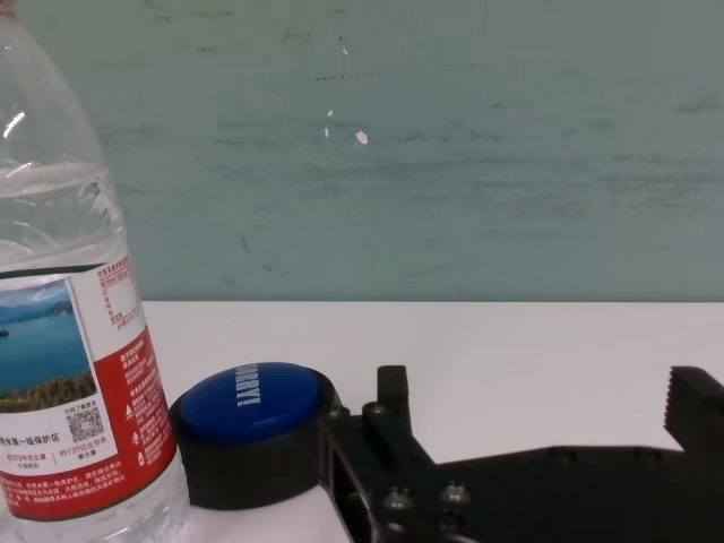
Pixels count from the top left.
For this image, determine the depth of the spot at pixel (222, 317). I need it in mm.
527 mm

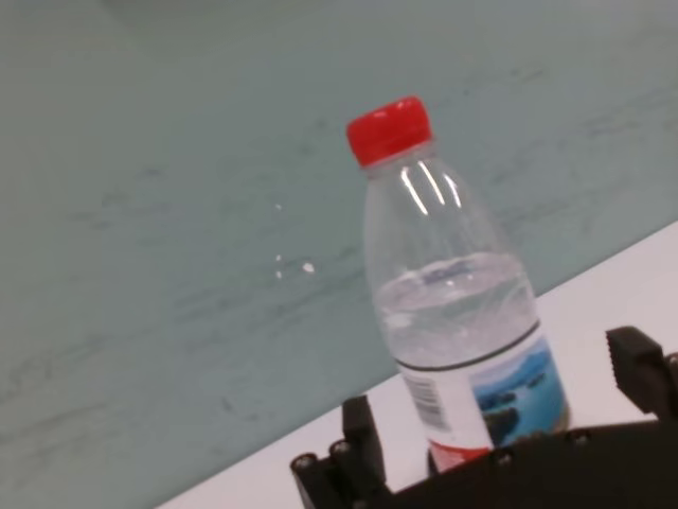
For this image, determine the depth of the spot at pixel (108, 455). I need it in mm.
486 mm

